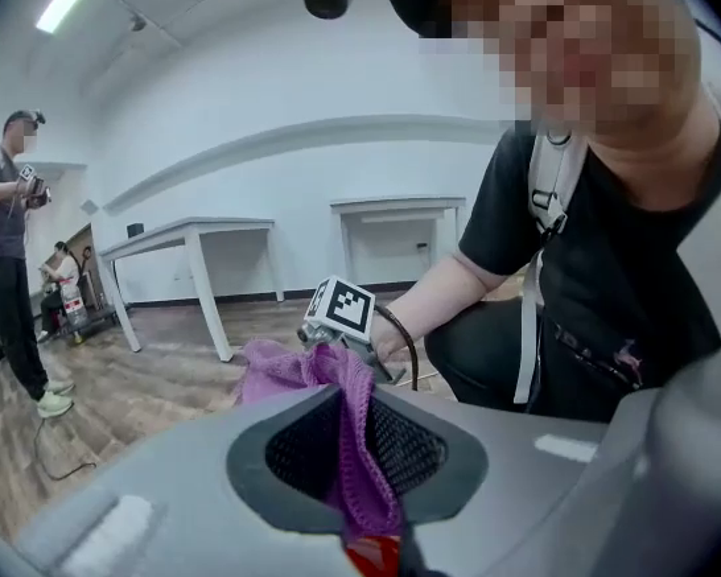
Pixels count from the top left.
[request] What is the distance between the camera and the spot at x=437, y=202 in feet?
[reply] ~3.5 feet
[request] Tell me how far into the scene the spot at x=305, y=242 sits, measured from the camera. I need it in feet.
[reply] ~5.4 feet
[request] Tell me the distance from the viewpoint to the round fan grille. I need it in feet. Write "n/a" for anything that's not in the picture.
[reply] n/a
